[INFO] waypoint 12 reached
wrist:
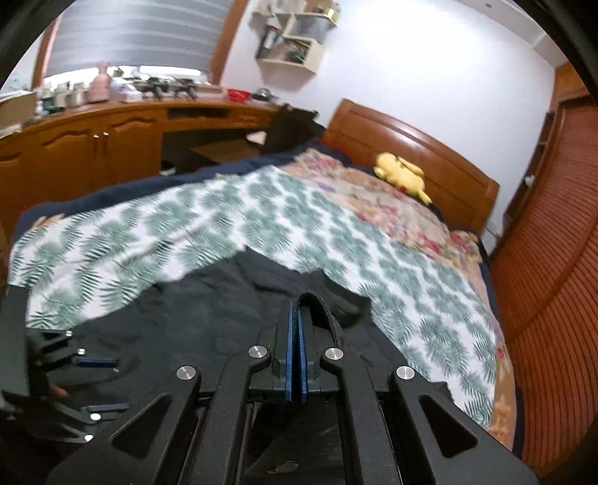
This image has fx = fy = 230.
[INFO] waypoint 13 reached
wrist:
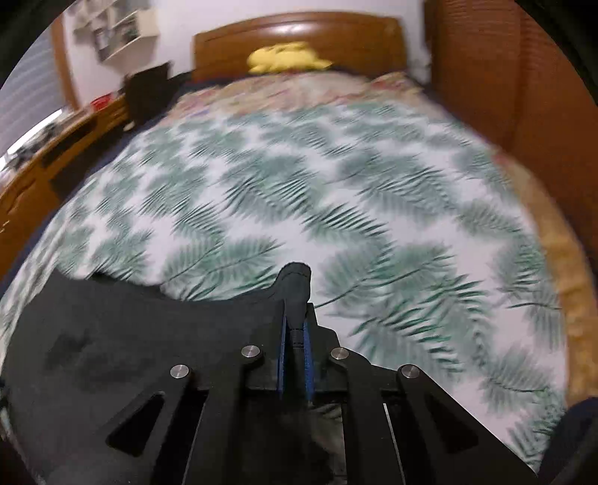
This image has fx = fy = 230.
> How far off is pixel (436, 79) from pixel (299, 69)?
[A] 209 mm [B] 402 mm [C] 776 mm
[C]
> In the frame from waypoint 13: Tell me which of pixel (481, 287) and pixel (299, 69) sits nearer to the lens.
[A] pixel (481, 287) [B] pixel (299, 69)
[A]
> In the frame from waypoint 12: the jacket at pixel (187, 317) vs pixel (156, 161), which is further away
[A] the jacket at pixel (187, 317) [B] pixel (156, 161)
[B]
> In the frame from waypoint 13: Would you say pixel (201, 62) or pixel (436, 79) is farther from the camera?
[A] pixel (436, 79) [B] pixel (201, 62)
[B]
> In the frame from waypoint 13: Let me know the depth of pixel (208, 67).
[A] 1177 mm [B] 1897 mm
[A]
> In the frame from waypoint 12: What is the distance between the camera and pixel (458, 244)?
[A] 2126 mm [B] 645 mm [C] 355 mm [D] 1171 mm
[D]
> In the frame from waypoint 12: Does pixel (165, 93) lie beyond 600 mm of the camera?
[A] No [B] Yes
[B]
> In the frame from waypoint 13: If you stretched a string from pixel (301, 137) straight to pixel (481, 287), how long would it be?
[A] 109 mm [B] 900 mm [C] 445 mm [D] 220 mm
[C]
